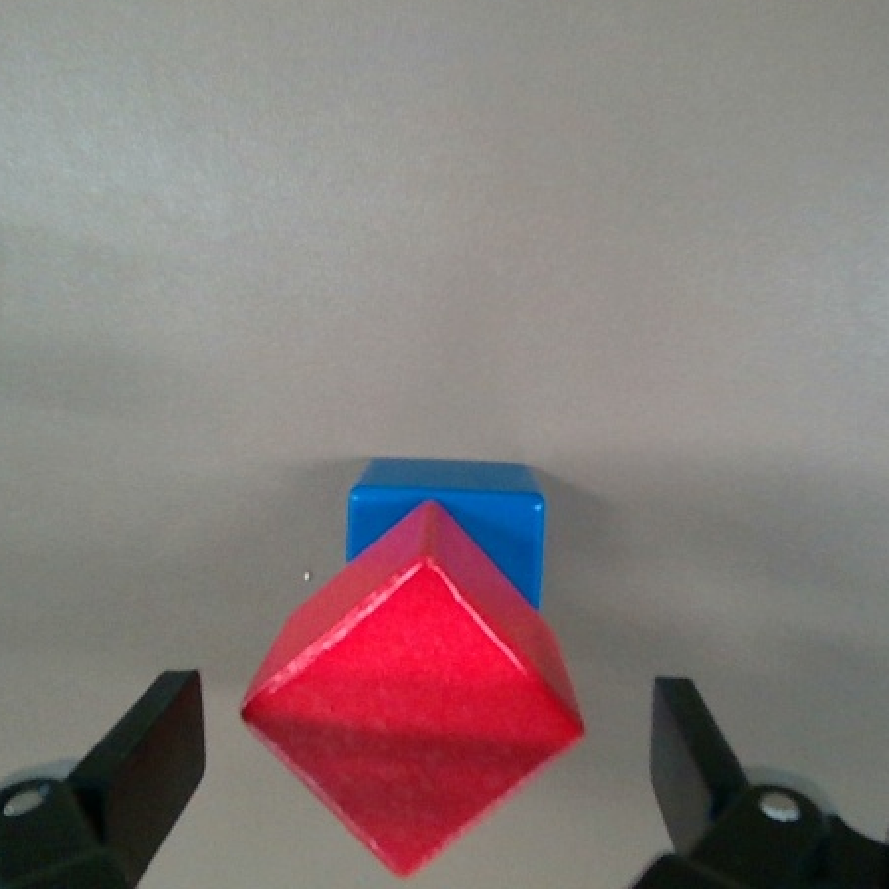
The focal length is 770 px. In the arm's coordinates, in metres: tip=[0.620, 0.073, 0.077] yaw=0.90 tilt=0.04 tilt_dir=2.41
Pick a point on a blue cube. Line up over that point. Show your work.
Blue cube: pixel (446, 509)
Going straight down, the gripper lands at: (435, 695)
Gap right in the picture ~ 0.001 m
Gap up in the picture ~ 0.034 m
Picture right, in the arm's axes = (cos(yaw), sin(yaw)) = (cos(0.90), sin(0.90)) = (0.622, 0.783)
Picture up, in the arm's axes = (-sin(yaw), cos(yaw)) = (-0.783, 0.622)
Move = gap right * picture right + gap up * picture up = 0.001 * (0.622, 0.783) + 0.034 * (-0.783, 0.622) = (-0.026, 0.022) m
Goal = tip + move = (0.620, 0.073) + (-0.026, 0.022) = (0.594, 0.095) m
Length of the move = sqrt((-0.026)**2 + 0.022**2) = 0.034 m
Lined up before moving (within 0.02 m)? 0.034 >= 0.02, so no
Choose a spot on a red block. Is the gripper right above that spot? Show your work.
Red block: pixel (416, 707)
Going straight down, the gripper lands at: (435, 695)
Gap right in the picture ~ -0.003 m
Gap up in the picture ~ 0.004 m
Picture right, in the arm's axes = (cos(yaw), sin(yaw)) = (cos(0.90), sin(0.90)) = (0.622, 0.783)
Picture up, in the arm's axes = (-sin(yaw), cos(yaw)) = (-0.783, 0.622)
Move = gap right * picture right + gap up * picture up = -0.003 * (0.622, 0.783) + 0.004 * (-0.783, 0.622) = (-0.005, 0.000) m
Goal = tip + move = (0.620, 0.073) + (-0.005, 0.000) = (0.615, 0.073) m
Length of the move = sqrt((-0.005)**2 + 0.000**2) = 0.005 m
Lined up (within 0.02 m)? 0.005 < 0.02, so yes
